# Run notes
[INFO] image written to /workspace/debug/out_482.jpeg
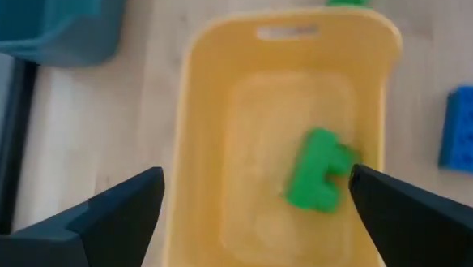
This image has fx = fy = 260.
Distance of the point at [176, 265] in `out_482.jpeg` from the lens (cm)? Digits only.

17.5

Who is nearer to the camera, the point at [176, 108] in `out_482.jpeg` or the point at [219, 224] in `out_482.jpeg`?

point at [219, 224] in `out_482.jpeg`

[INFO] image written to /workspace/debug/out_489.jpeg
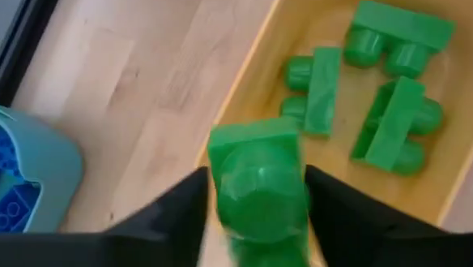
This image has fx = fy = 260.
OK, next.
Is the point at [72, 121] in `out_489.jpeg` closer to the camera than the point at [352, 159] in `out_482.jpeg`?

no

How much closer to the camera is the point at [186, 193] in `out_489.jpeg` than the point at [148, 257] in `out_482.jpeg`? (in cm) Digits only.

18.4

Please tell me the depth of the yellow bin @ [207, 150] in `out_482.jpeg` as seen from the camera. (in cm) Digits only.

21.6

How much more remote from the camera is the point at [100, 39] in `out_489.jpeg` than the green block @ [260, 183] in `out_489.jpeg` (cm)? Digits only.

18.8

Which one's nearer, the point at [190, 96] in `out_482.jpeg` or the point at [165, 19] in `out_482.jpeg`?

point at [190, 96] in `out_482.jpeg`

